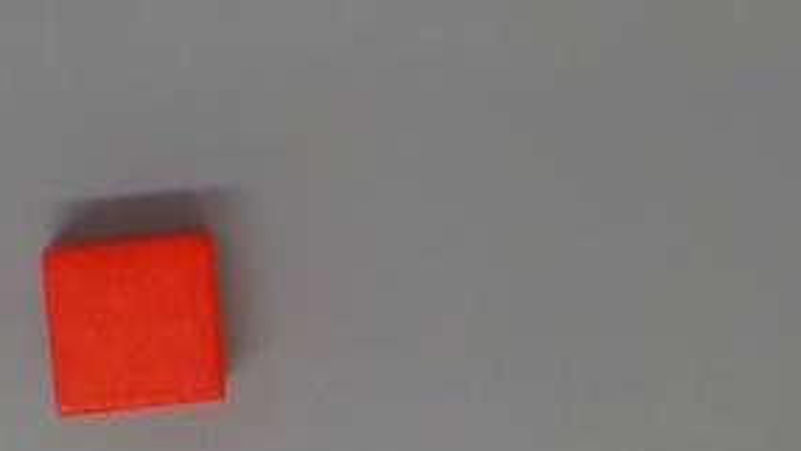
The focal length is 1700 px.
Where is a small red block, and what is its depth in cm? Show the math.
Location: (133, 301)
Edge pixels: (125, 238), (141, 408)
Size in the image = √((141 − 125)² + (408 − 238)²) = 171 px
Actual size ≈ 4.4 cm
Depth = focal length × actual size / size in the image = 1700 × 4.4 / 171 = 43.7 cm
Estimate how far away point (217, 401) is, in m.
0.47
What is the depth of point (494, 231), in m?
0.47
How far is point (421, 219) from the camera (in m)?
0.47
